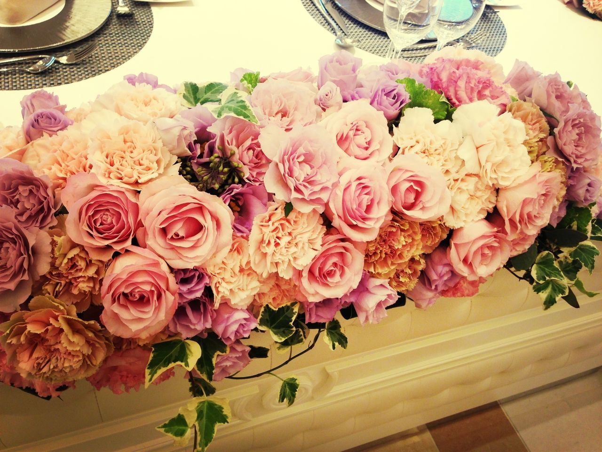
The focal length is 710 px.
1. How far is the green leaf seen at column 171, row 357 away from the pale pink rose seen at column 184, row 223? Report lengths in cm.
10.1 centimeters
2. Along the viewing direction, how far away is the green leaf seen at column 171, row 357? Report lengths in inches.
20.3 inches
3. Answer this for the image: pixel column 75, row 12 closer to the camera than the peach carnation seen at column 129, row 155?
no
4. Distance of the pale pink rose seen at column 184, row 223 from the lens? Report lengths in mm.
489 millimeters
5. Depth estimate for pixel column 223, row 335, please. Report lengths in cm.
53.1 centimeters
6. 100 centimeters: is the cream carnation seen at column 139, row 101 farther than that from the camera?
no
